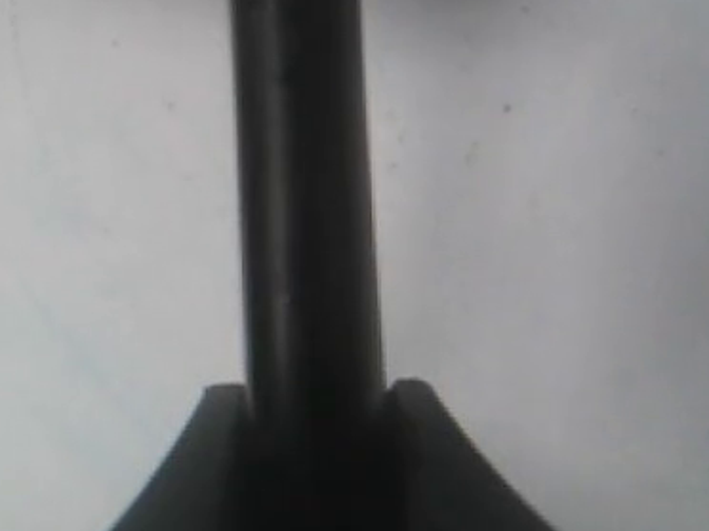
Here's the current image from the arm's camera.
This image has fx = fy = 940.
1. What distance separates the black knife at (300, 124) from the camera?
~10.7 centimeters
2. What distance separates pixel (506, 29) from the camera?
~13.6 centimeters
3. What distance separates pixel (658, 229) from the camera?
~14.3 centimeters
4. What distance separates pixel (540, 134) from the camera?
~14.0 centimeters
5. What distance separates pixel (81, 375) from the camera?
~16.2 centimeters
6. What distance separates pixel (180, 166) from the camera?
~15.1 centimeters
